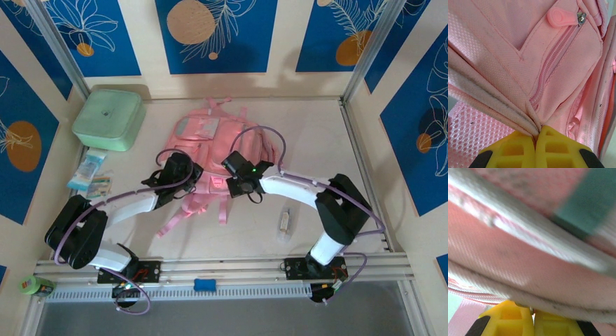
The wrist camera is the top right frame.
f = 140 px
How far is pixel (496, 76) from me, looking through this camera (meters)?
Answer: Pixel (496, 76) sits about 0.070 m away.
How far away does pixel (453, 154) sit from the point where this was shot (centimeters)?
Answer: The depth is 8.6 cm.
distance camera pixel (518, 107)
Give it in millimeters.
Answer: Looks like 77 mm.
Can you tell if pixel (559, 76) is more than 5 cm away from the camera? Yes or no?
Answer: yes
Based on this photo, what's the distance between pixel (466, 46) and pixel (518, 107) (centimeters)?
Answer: Estimated: 4.0 cm.
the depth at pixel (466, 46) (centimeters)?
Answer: Somewhere near 6.0 cm.
